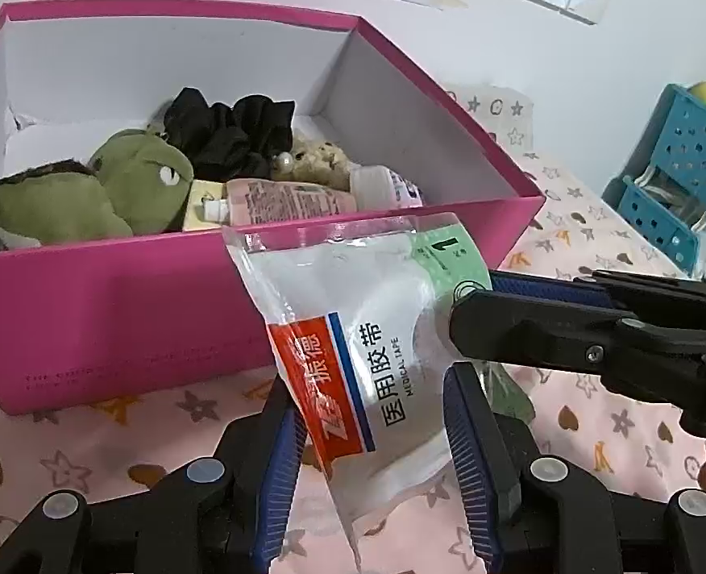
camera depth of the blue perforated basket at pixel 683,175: 30.1 inches
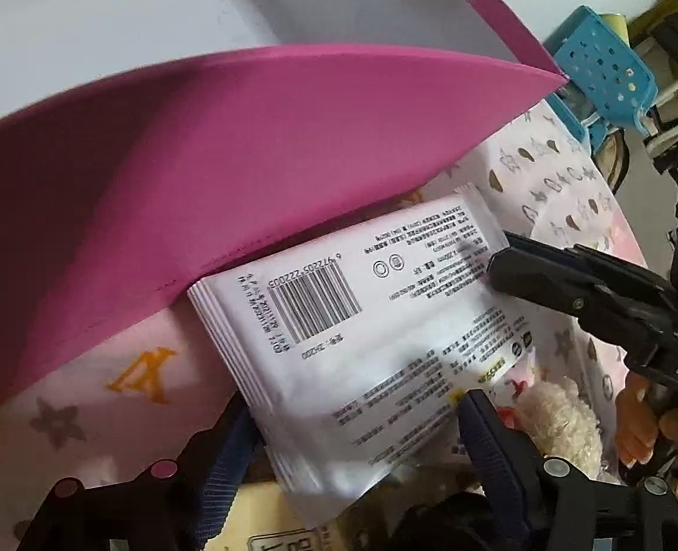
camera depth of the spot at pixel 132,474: 3.7 inches
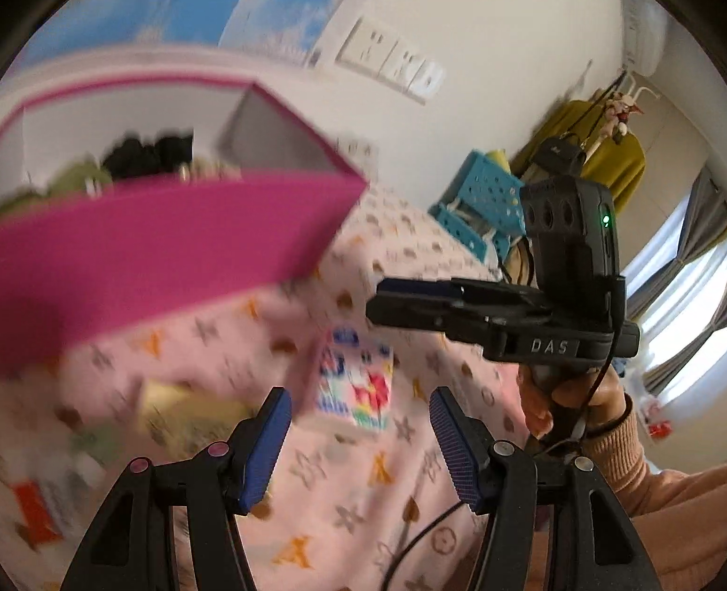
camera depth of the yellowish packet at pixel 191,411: 4.6 inches
